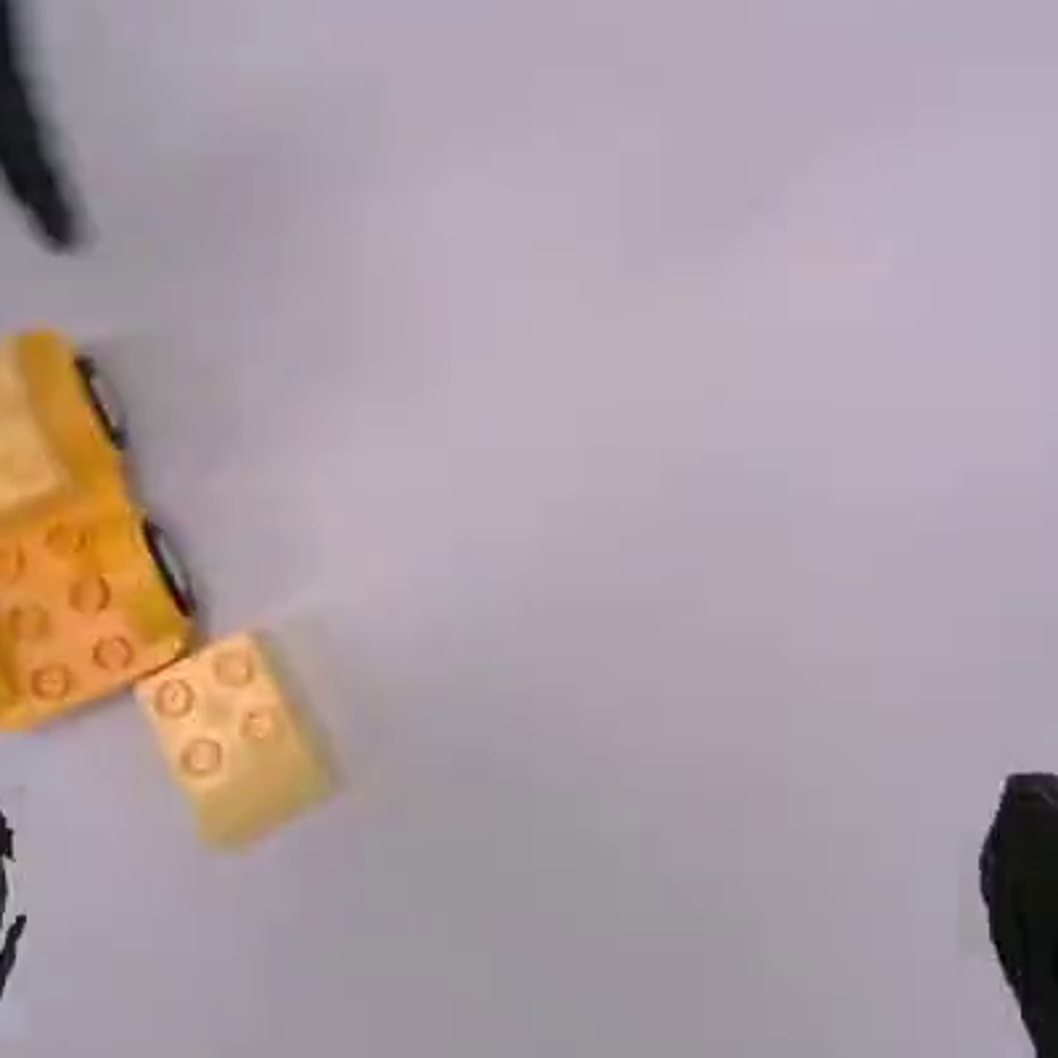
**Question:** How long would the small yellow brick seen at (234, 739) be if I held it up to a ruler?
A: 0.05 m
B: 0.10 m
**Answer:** A

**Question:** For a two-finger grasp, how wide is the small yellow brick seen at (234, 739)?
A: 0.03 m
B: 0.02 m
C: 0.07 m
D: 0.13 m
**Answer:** A

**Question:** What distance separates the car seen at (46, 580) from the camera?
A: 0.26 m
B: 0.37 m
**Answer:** A

